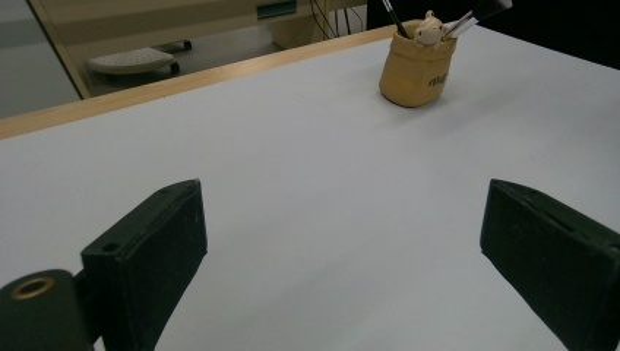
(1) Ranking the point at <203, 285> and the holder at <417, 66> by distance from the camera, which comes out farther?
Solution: the holder at <417, 66>
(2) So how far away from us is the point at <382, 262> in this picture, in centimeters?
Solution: around 23.2 cm
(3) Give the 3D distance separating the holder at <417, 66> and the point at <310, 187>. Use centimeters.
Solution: around 19.5 cm
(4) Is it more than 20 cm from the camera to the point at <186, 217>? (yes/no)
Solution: no
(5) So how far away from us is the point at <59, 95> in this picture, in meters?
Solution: around 1.205 m
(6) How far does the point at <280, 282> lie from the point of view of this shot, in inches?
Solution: around 8.6 in
